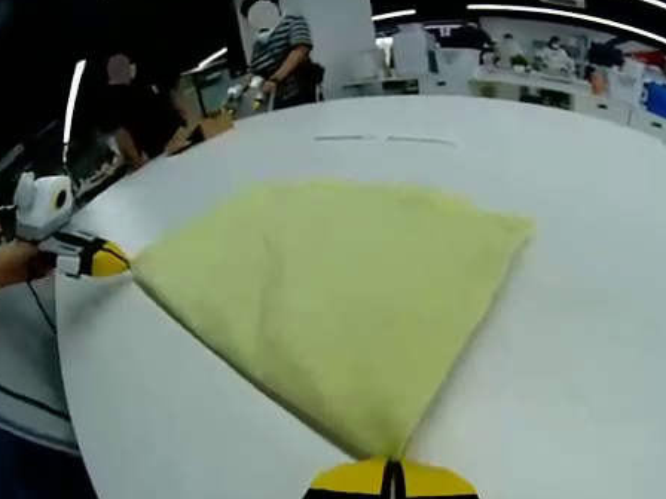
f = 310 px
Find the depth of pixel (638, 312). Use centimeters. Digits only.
13.0
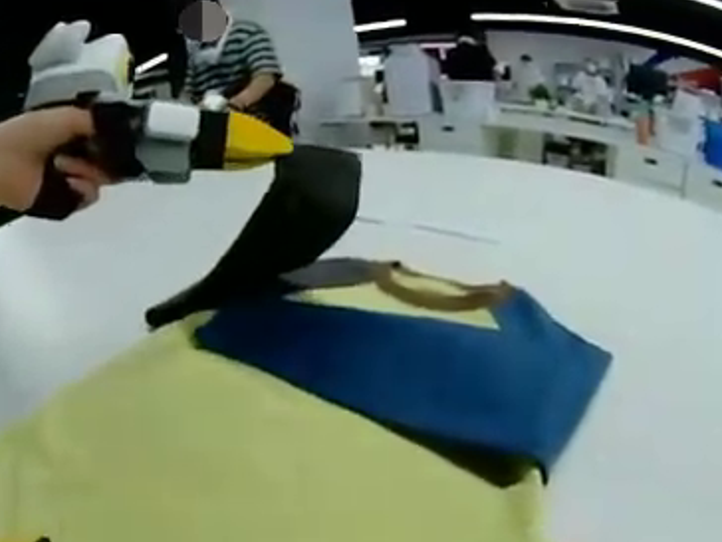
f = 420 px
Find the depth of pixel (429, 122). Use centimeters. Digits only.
241.5
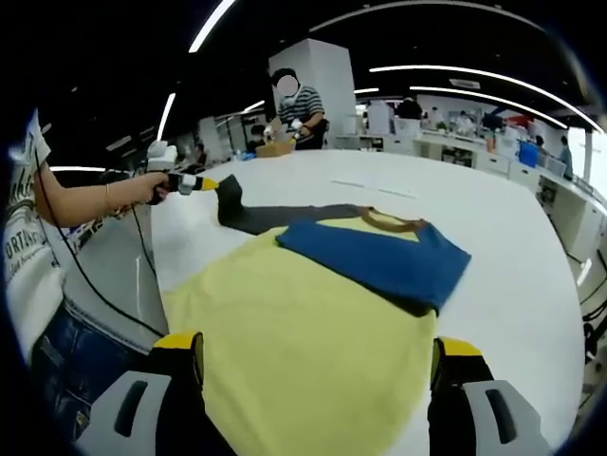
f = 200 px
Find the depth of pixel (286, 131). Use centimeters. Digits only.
161.3
